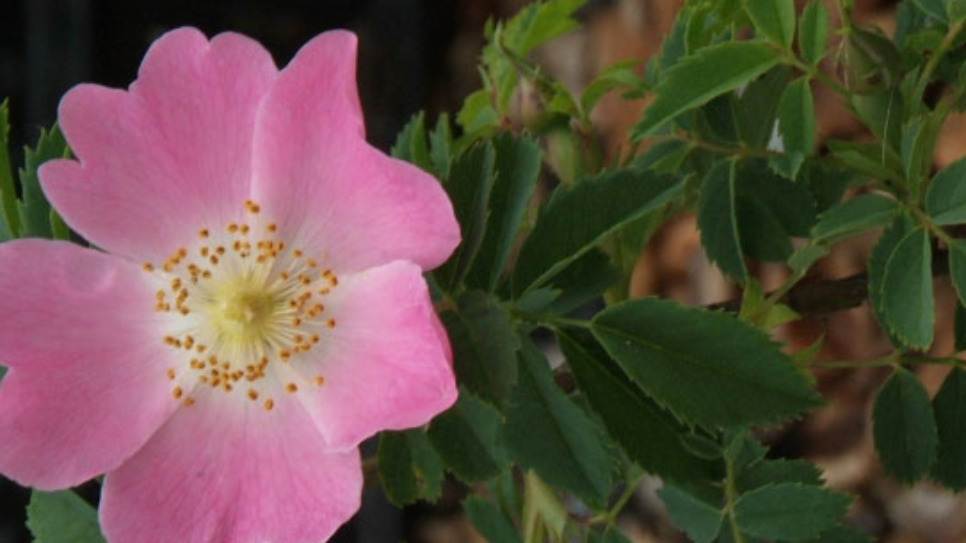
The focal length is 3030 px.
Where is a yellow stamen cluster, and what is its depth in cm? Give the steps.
Pixel: (242, 310)
Endpoints: (230, 392), (257, 203)
Size in the image = √((257 - 230)² + (392 - 203)²) = 191 px
Real size ≈ 1.6 cm
Distance = focal length × real size / size in the image = 3030 × 1.6 / 191 = 25.4 cm
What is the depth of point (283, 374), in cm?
25.0
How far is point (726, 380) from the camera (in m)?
0.247
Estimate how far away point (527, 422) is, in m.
0.248
